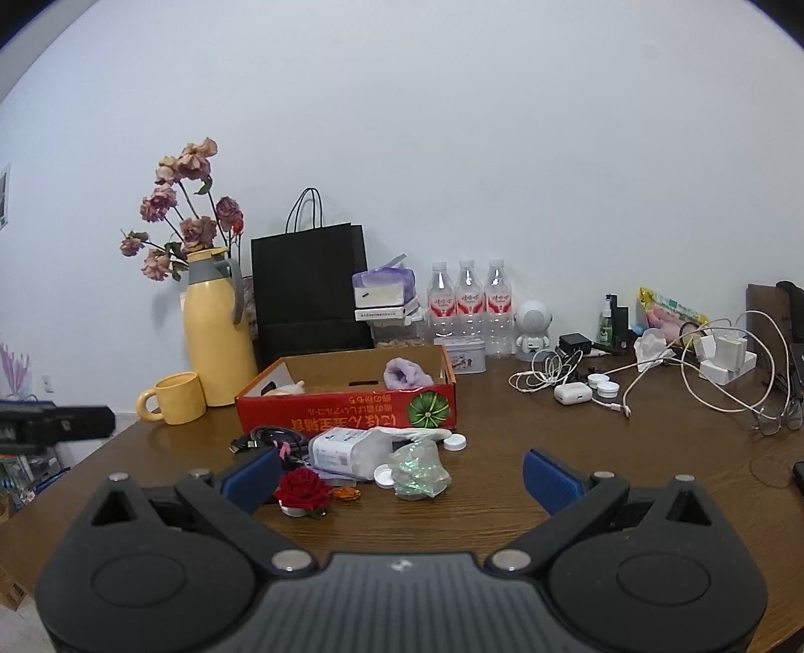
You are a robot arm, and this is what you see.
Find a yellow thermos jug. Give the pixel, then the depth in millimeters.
(214, 327), 630 millimetres

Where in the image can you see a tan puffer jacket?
This photo doesn't show any tan puffer jacket.

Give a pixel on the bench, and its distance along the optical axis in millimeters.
This photo doesn't show any bench.

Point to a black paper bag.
(309, 291)

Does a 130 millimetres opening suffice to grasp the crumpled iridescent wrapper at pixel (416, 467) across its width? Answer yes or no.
yes

